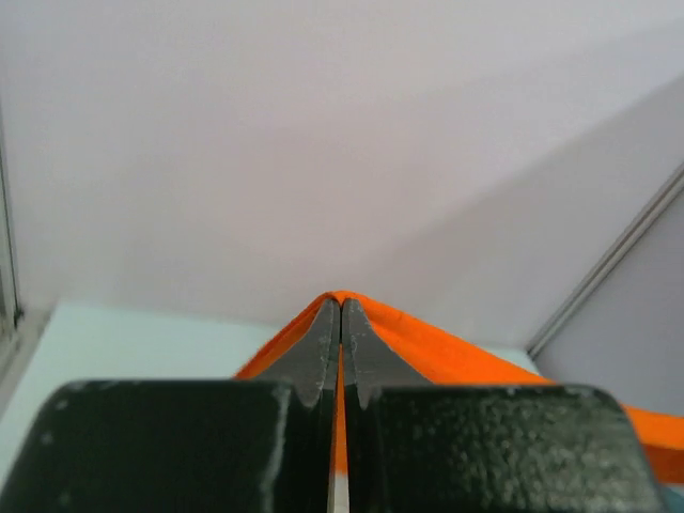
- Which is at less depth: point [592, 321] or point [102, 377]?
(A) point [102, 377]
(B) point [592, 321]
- (A)
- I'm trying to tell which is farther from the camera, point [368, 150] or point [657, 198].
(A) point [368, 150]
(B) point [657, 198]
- (B)
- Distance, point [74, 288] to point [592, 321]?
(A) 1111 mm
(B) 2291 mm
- (A)
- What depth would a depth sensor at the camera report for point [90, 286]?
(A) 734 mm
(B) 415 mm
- (A)
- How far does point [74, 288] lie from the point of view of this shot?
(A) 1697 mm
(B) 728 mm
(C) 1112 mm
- (B)
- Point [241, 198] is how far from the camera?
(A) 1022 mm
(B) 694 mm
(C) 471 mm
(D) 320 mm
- (B)
